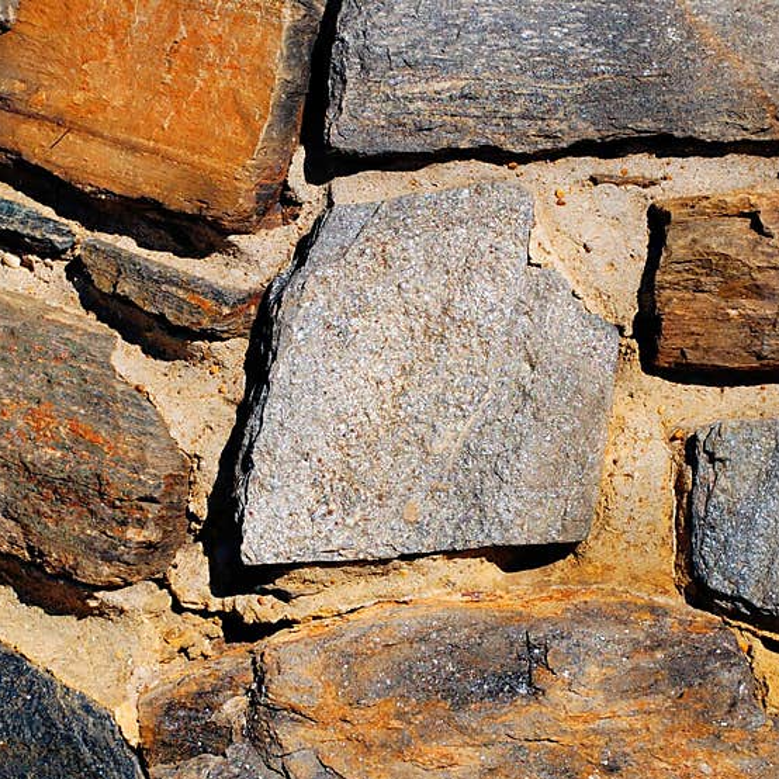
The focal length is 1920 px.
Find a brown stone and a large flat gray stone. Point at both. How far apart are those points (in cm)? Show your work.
Brown stone: pixel (509, 722), depth ≈ 109.4 cm
Large flat gray stone: pixel (423, 390), depth ≈ 110.5 cm
Offset across the image ≈ 19.6 cm
Depth offset = 110.5 - 109.4 = 1.1 cm
Straight-line distance = √(offset across the image² + depth offset²) = √(19.6² + 1.1²) = 19.6 cm
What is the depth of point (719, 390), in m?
1.127
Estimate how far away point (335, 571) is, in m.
1.119
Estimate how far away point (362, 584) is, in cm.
112.5
